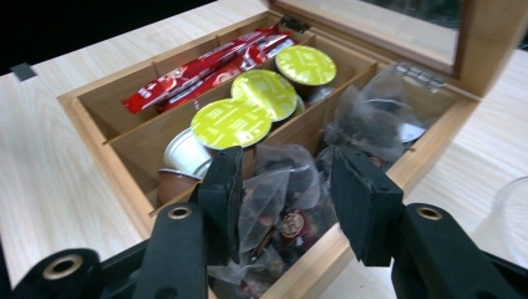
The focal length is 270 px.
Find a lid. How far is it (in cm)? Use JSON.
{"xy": [232, 122], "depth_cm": 17.7}
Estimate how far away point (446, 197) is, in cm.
22.9
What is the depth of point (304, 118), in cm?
19.4
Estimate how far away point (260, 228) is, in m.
0.144
